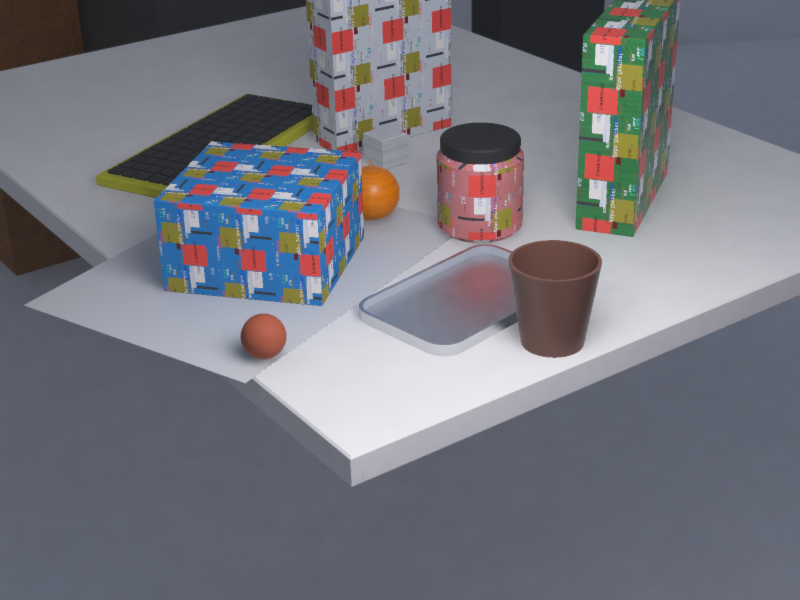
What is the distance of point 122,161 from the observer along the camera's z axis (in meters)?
1.569

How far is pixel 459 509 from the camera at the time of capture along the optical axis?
2.386 meters

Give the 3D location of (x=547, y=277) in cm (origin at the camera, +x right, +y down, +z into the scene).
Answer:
(13.1, -2.0, 121.4)

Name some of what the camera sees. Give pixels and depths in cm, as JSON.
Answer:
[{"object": "box", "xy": [625, 113], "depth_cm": 133.5}, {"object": "tray", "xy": [447, 302], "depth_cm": 127.1}]

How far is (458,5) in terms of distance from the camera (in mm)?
4521

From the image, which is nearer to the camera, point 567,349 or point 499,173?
point 567,349

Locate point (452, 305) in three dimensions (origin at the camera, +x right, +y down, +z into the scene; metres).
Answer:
(0.049, 0.005, 1.266)

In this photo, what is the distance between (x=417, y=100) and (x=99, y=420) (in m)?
1.285

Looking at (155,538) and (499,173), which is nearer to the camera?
(499,173)

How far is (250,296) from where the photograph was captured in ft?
4.229

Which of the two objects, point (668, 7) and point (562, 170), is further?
point (562, 170)

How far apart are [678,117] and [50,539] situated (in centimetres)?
130.8

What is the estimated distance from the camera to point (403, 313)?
1.255 meters

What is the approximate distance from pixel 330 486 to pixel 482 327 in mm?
1298

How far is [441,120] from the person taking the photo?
5.478ft

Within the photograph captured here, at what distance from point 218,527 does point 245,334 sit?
1250mm

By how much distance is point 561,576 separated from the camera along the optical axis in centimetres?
222.1

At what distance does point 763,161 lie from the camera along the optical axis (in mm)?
1561
